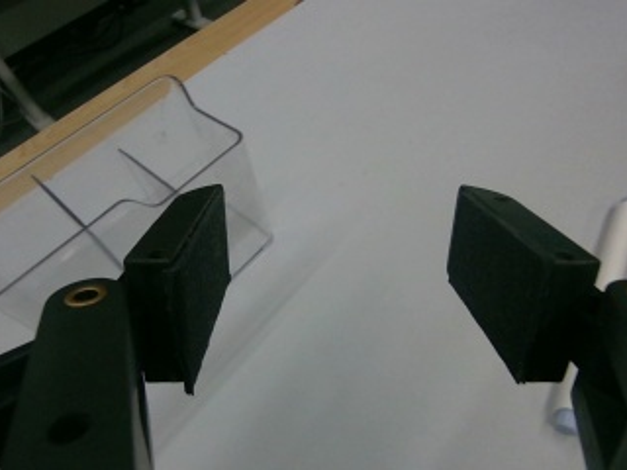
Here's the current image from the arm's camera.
The camera sees the white stick at (612, 243) at a depth of 23 centimeters.
The straight-line distance between the white stick at (612, 243) and the point at (142, 26) is 208 centimeters.
From the viewpoint of this photo, the point at (418, 253) is 26 centimeters away.
Going straight from the point at (198, 445) to the point at (582, 132) covers 32 centimeters.
The point at (142, 26) is at a depth of 185 centimeters.
